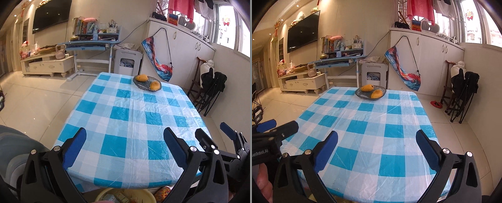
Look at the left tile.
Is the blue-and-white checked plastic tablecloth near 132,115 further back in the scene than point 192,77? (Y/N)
N
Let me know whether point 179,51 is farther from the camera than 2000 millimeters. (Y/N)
N
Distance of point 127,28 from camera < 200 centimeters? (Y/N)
Y
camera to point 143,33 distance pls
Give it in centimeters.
114.6 centimeters
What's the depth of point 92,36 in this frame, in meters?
1.161 meters
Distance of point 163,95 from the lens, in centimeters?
41.8 centimeters
